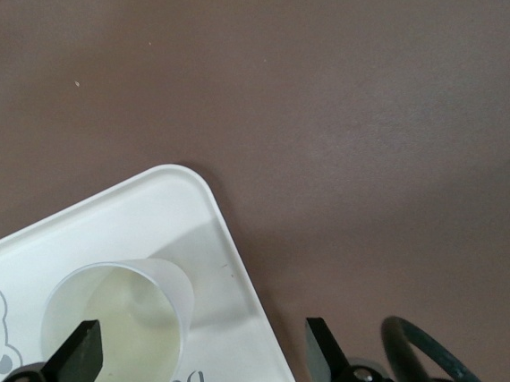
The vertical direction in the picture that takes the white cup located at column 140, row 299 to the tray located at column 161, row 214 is up.
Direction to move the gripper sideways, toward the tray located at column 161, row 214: left.
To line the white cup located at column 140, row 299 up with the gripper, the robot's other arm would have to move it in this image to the right.
